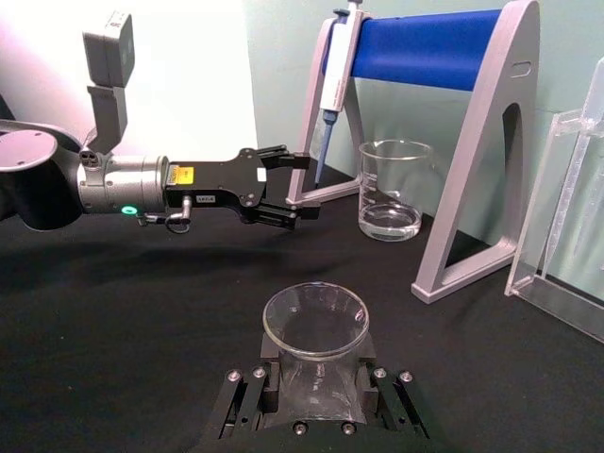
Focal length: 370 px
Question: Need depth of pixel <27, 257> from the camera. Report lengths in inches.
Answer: around 19.5 inches

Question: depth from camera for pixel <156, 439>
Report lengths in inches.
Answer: around 10.4 inches

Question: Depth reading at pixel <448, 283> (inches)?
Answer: around 15.3 inches

